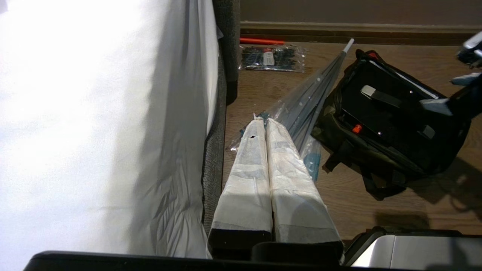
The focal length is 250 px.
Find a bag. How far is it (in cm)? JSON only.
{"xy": [400, 139], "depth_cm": 59.3}
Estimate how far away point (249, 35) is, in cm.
85.7
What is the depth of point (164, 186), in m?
0.208
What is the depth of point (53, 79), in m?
0.166
